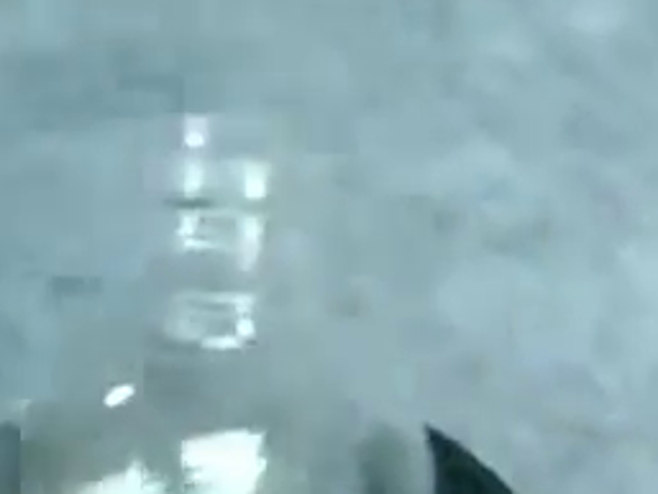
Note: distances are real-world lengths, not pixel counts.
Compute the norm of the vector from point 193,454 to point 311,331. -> 1.8 centimeters
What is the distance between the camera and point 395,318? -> 12.2 centimeters
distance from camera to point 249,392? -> 11.8 centimeters
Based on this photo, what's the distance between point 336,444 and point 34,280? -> 3.5 centimeters
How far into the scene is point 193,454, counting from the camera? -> 11.3 centimeters
